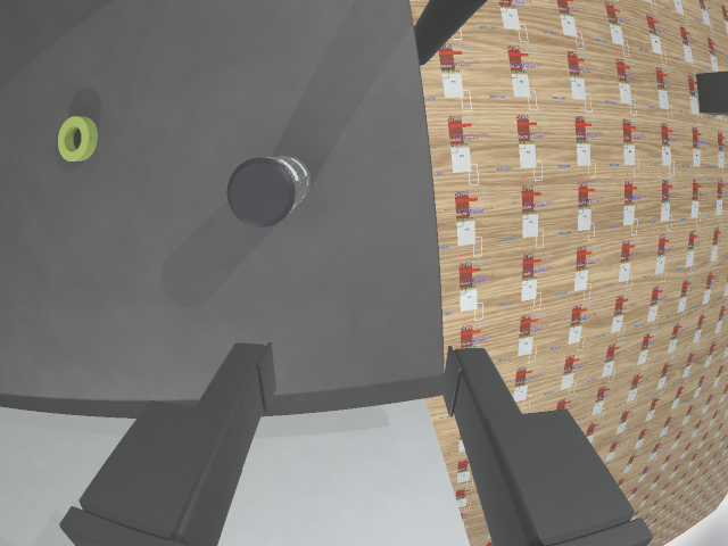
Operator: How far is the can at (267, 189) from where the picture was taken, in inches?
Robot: Roughly 10.0 inches.
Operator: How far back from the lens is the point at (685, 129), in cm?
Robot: The depth is 104.0 centimetres.
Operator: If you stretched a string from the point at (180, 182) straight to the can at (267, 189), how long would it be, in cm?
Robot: It's about 19.0 centimetres.
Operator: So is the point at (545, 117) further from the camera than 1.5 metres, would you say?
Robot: nope
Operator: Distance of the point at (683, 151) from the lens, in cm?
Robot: It's about 107.2 centimetres away.
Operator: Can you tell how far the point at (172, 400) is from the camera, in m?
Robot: Maybe 0.468 metres.
